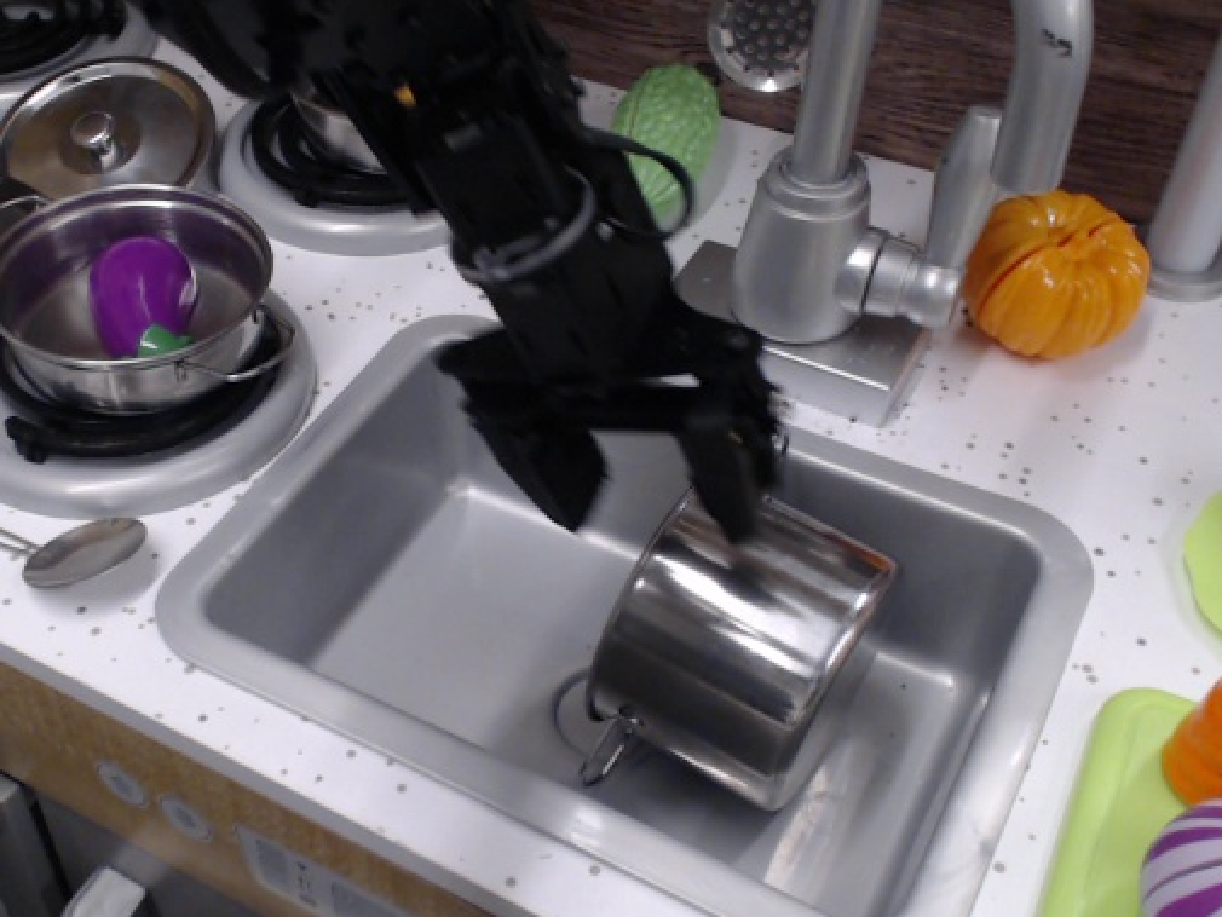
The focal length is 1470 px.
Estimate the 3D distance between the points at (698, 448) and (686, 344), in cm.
2.8
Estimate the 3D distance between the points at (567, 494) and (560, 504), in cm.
0.5
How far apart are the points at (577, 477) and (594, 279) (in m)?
0.089
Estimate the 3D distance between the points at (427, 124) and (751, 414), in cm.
11.2
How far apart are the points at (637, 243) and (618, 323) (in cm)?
2.4
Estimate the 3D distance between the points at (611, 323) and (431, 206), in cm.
5.5
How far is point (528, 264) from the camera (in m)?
0.355
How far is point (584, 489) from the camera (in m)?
0.451
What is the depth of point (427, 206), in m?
0.366
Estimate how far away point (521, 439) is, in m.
0.422
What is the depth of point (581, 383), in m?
0.389
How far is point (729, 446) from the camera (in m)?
0.385
